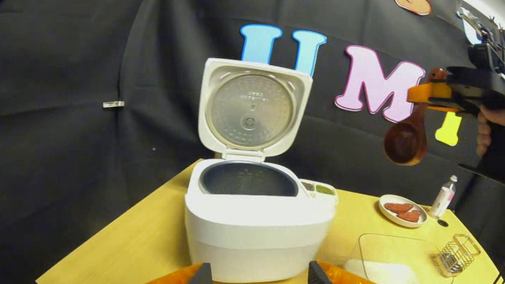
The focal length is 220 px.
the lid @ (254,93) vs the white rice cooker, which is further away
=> The lid, I'd say.
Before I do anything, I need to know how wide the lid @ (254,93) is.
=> Around 24.1 centimeters across.
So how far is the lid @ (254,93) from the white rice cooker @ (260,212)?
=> 31.5 centimeters or so.
